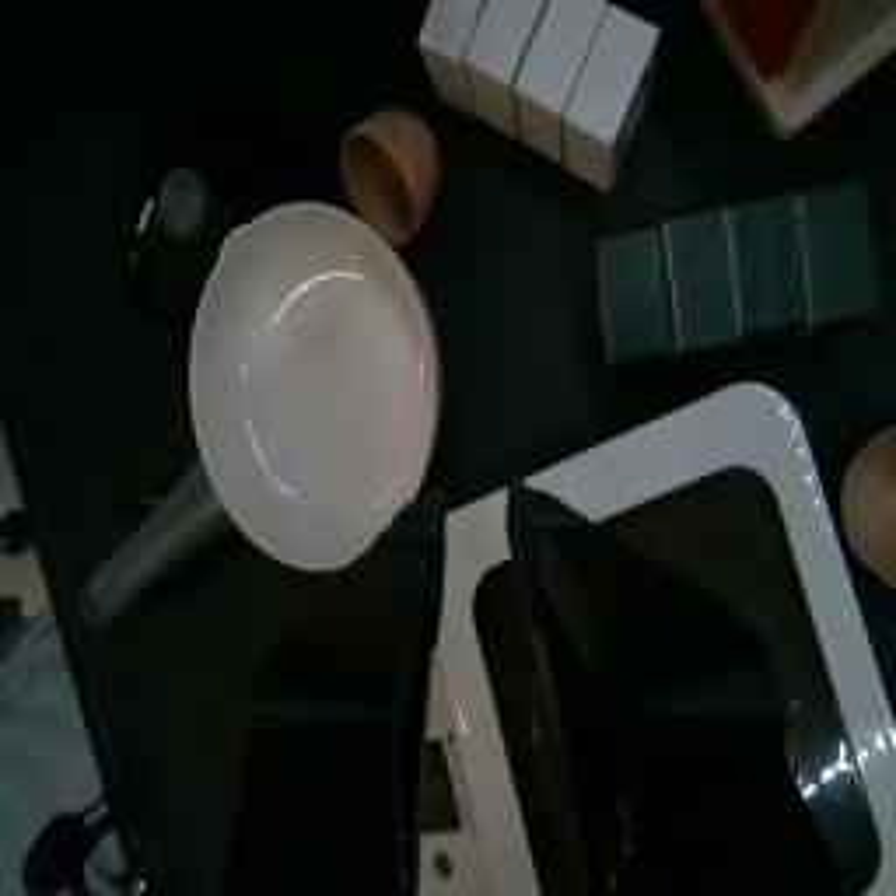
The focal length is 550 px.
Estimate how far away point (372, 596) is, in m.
0.092
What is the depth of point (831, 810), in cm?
18.1
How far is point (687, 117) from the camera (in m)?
0.230
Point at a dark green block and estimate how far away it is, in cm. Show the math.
Pixel: (635, 323)
Edges: (598, 301), (664, 293)
Apparent size = sqrt((664 - 598)**2 + (301 - 293)**2) = 66 px
Actual size ~ 2.3 cm
Distance = focal length * actual size / apparent size = 550 * 2.3 / 66 = 19.2 cm
